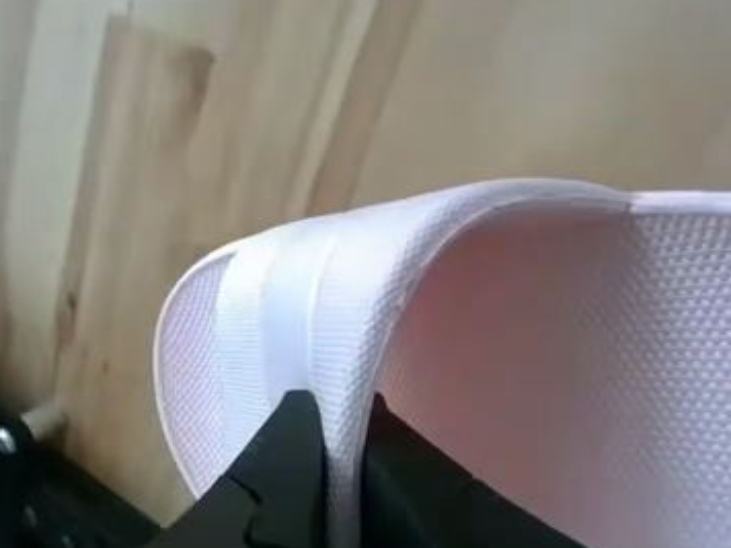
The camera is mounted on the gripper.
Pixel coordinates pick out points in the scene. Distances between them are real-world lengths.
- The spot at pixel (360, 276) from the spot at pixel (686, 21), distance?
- about 11.1cm
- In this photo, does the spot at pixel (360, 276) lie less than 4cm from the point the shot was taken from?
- nope
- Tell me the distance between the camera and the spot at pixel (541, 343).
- about 13.8cm
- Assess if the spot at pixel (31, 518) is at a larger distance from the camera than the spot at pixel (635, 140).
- yep
